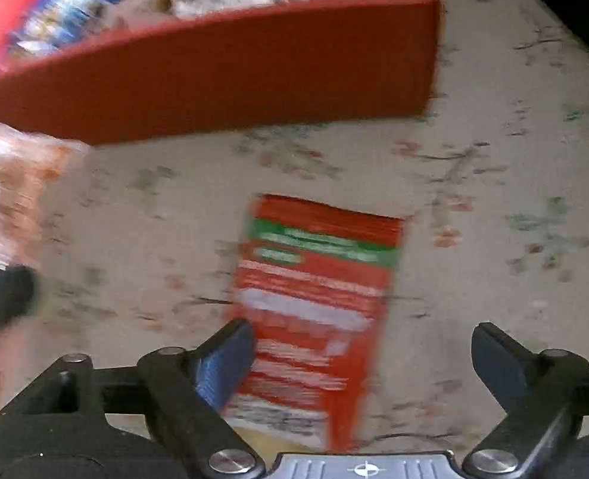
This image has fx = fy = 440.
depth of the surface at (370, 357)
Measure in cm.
15.9
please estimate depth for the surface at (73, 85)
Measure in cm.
17.7
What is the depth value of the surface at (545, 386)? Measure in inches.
2.9
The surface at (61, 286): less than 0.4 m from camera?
yes
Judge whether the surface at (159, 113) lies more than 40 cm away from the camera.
no
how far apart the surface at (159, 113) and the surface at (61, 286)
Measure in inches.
3.7
